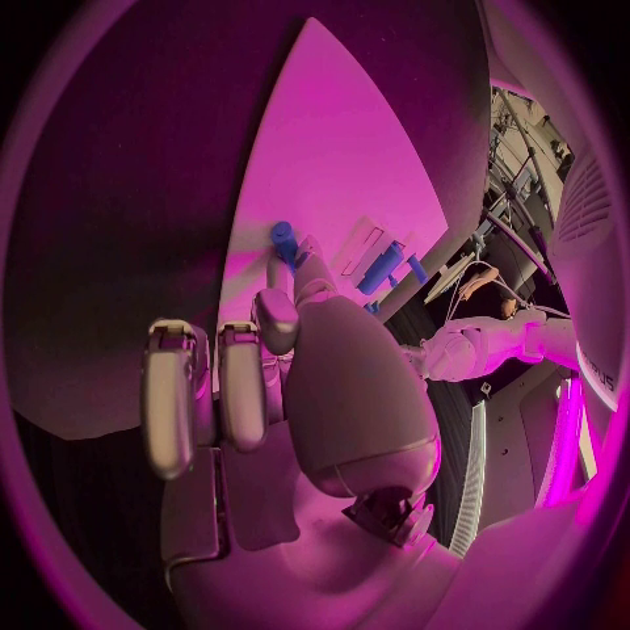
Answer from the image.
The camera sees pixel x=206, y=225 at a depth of 0.086m.
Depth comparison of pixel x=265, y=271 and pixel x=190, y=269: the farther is pixel x=265, y=271.
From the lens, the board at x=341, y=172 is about 0.103m away.
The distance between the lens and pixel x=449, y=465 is 1.157m.
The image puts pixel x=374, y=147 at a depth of 0.097m.
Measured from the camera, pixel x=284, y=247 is 0.112m away.
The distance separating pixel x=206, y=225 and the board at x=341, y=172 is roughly 0.089m.
